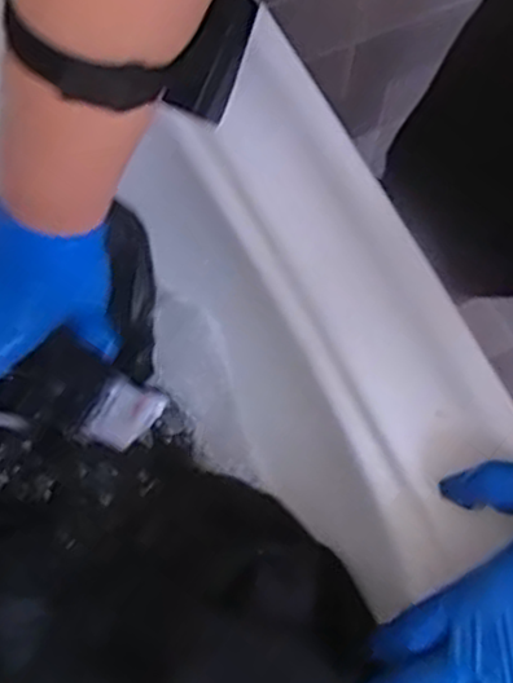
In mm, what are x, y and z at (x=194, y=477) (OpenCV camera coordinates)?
(-39, 87, 575)

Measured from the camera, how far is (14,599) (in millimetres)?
518

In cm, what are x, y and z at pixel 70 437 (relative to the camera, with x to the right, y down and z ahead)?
(-11.8, 6.1, 57.1)

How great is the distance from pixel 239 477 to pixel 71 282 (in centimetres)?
16.1

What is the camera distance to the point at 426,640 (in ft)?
1.41

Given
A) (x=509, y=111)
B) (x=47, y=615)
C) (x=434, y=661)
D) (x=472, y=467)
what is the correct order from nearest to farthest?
(x=434, y=661)
(x=472, y=467)
(x=47, y=615)
(x=509, y=111)

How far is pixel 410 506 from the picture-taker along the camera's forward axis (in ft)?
1.60

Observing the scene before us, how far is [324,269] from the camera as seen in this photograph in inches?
21.17

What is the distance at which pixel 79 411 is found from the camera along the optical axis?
0.58 metres

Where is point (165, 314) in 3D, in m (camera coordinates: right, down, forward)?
(-0.062, -0.018, 0.618)

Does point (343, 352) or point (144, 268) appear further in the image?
point (144, 268)

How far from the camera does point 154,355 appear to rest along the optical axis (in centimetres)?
61.6

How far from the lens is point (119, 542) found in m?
0.55

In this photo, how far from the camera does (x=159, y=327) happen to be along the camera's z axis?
0.62 m

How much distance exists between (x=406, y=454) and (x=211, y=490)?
0.14m

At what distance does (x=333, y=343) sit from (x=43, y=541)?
0.21 m

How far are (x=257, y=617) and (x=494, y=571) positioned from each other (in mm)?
116

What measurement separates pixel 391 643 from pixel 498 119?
0.56 m

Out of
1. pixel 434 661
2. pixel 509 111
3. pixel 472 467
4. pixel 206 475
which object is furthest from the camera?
pixel 509 111

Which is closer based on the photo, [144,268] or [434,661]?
[434,661]

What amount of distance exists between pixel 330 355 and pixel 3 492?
21.6cm

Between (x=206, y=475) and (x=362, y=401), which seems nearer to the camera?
(x=362, y=401)

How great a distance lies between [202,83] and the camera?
1.621ft
